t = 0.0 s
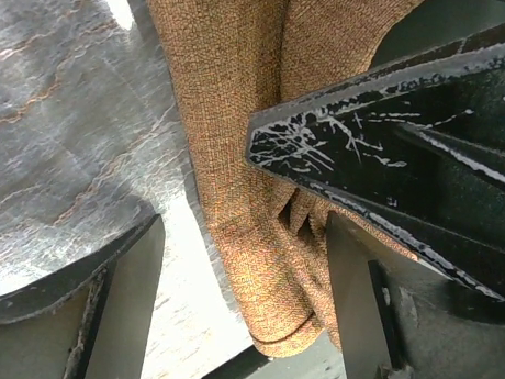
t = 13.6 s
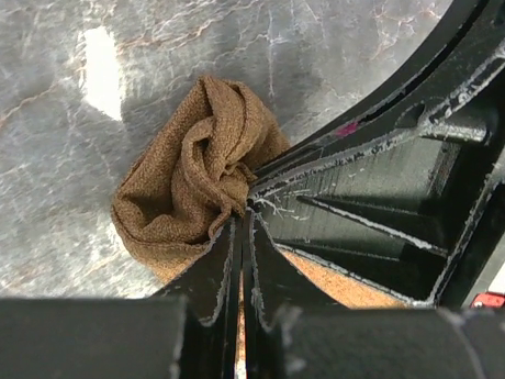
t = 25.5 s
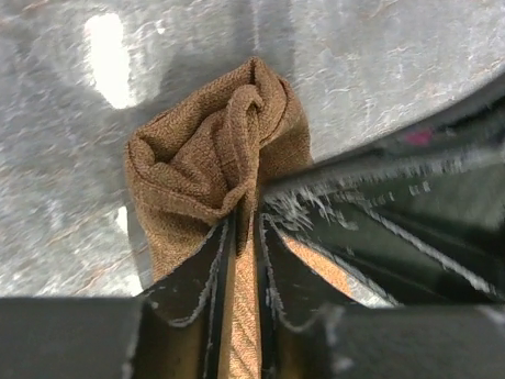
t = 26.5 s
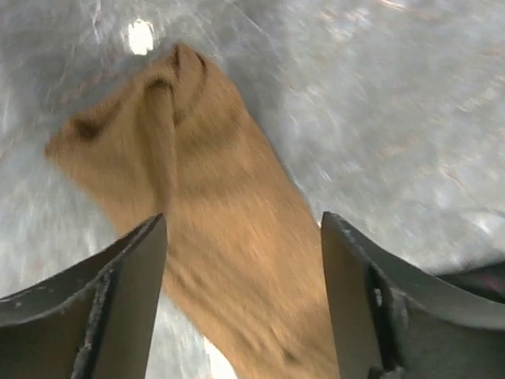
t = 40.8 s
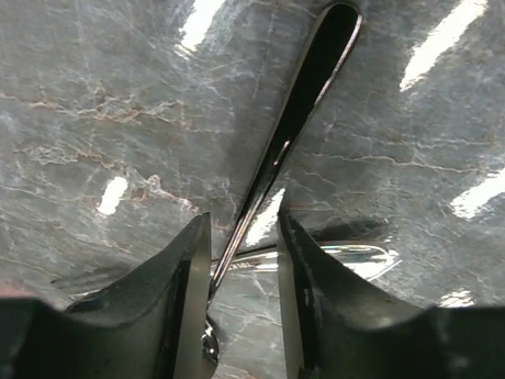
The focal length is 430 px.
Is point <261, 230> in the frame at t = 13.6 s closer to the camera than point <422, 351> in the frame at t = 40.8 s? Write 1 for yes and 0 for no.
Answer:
0
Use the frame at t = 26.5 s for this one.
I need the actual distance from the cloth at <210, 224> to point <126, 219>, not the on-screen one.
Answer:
roughly 3.8 centimeters
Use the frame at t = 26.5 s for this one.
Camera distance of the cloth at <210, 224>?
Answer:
roughly 20.2 centimeters
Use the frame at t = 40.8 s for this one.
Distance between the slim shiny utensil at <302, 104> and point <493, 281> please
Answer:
roughly 9.6 centimeters
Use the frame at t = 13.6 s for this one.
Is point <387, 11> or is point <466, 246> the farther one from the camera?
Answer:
point <387, 11>
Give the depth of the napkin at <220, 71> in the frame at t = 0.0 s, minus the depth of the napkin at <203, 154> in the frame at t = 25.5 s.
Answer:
-2.6 centimeters
